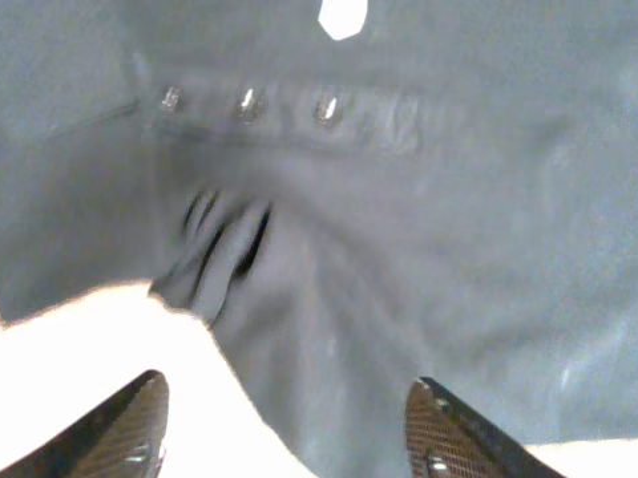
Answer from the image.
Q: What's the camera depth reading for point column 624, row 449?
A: 30.1 centimeters
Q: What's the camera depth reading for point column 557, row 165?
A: 26.6 centimeters
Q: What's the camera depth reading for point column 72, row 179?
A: 17.9 centimeters
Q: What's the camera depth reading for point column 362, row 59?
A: 21.9 centimeters
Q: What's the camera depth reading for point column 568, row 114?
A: 26.6 centimeters
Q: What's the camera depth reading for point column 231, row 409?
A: 21.0 centimeters
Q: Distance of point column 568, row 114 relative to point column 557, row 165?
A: 3.1 centimeters
